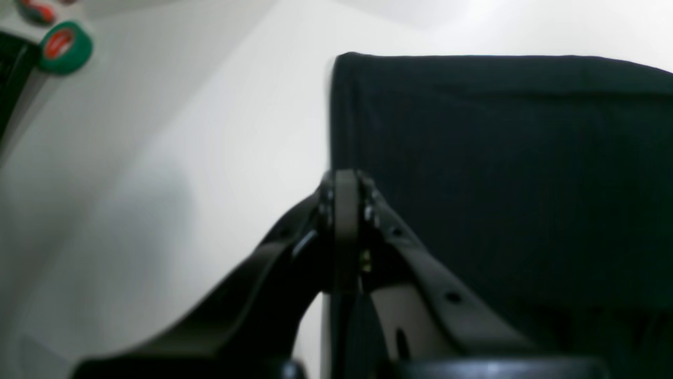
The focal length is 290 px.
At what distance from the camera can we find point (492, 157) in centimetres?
24.9

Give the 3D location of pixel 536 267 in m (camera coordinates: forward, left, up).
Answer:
(0.227, -0.156, -0.060)

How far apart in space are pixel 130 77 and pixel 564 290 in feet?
1.400

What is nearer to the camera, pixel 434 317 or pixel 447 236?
pixel 434 317

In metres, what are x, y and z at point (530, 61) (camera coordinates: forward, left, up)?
(0.266, -0.177, 0.123)

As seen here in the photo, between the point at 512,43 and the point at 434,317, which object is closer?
the point at 434,317

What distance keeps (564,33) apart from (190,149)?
366 millimetres

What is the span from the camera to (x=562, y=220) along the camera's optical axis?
9.25 inches

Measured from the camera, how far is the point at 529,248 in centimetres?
23.1

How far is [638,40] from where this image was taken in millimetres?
264

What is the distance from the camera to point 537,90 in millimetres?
261

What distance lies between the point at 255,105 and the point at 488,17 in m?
0.240

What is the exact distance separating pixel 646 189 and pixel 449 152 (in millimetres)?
167

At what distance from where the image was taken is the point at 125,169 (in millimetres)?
250

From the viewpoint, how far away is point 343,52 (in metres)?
0.268

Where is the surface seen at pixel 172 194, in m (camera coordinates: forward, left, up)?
(0.243, 0.145, -0.002)

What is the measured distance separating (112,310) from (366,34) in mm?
326

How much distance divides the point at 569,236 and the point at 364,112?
7.84 inches

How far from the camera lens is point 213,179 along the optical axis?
244 mm

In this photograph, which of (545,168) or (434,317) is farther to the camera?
(545,168)

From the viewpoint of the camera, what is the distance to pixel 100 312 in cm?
22.4
